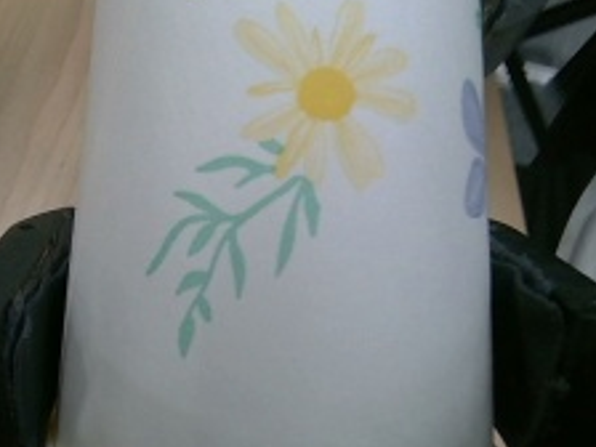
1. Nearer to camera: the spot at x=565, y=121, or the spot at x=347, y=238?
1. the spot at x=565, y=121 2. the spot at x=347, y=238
2.
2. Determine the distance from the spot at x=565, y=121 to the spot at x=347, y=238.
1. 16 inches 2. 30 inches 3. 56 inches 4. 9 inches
1.
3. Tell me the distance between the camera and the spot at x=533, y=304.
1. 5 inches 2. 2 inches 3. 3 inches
3.
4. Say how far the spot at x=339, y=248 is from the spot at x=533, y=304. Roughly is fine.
1 inch.
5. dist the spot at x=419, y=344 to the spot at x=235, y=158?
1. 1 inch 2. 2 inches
1.
